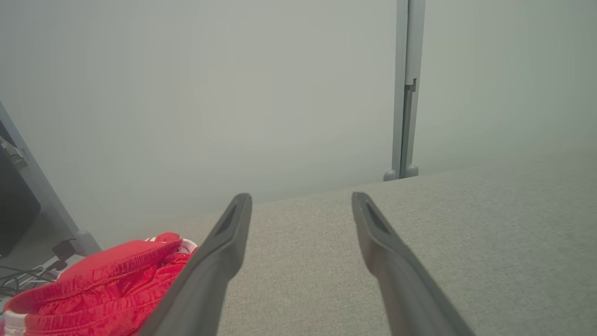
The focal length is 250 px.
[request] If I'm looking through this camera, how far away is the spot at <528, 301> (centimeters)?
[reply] 22.4
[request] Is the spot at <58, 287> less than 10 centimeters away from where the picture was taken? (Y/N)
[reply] N
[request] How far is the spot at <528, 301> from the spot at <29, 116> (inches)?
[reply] 37.4
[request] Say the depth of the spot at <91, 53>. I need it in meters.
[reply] 0.552
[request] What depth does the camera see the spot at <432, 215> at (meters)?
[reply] 0.360
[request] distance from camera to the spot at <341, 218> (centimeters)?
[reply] 38.8
